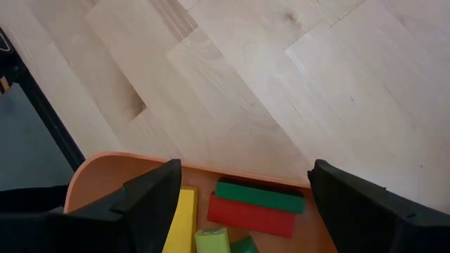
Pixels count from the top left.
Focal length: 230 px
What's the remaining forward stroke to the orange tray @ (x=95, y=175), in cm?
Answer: 5.2
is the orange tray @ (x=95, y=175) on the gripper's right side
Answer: nope
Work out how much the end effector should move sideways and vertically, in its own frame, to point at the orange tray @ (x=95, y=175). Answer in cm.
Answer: 11.0 left; 3.8 down
